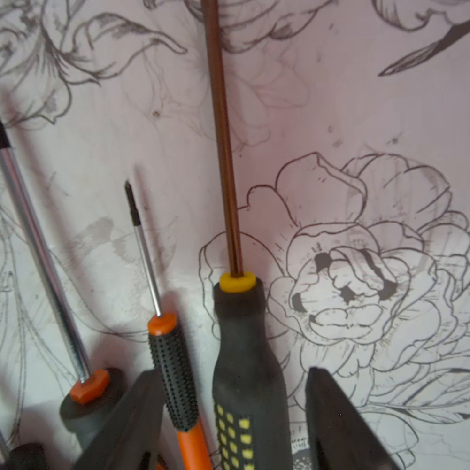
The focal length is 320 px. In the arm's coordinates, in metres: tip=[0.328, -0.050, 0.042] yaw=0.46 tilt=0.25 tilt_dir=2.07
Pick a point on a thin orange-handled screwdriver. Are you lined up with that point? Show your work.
Thin orange-handled screwdriver: at (176, 372)
Going straight down, the gripper lands at: (236, 355)
Gap right in the picture ≈ -0.024 m
Gap up in the picture ≈ -0.014 m
Picture right, in the arm's axes = (cos(yaw), sin(yaw)) = (cos(0.46), sin(0.46)) = (0.896, 0.444)
Picture up, in the arm's axes = (-sin(yaw), cos(yaw)) = (-0.444, 0.896)
Move = gap right × picture right + gap up × picture up = -0.024 × (0.896, 0.444) + (-0.014) × (-0.444, 0.896) = (-0.015, -0.023) m
Goal = tip + move = (0.328, -0.050) + (-0.015, -0.023) = (0.313, -0.073) m
Length of the move = √((-0.015)² + (-0.023)²) = 0.027 m
Lined up (within 0.02 m)? 0.027 ≥ 0.02, so no
